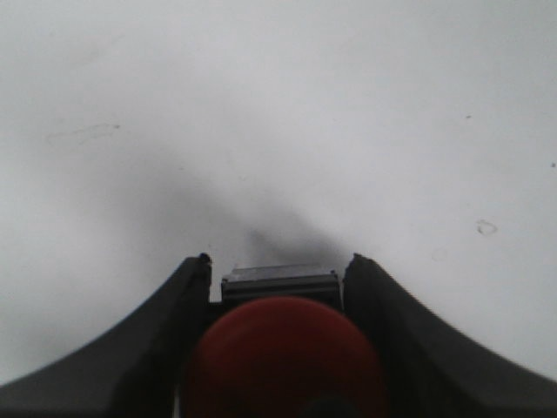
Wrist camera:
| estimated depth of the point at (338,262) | 165 mm |
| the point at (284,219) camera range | 161 mm |
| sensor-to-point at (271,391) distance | 87 mm |
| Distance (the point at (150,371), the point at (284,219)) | 92 mm |
